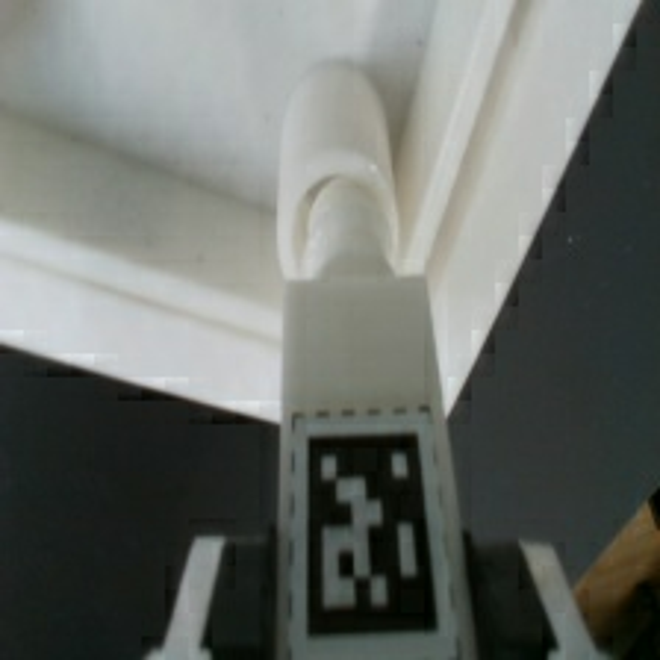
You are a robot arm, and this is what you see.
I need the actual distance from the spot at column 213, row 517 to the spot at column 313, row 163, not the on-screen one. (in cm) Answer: The distance is about 14.8 centimetres.
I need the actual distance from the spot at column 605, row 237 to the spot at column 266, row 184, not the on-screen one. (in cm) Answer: The distance is about 12.3 centimetres.
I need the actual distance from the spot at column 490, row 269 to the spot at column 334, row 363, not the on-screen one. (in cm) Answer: The distance is about 7.3 centimetres.
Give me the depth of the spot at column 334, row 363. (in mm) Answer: The spot at column 334, row 363 sits about 80 millimetres away.
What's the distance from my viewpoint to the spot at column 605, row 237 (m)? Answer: The depth is 0.170 metres.
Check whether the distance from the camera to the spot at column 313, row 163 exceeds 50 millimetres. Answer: yes
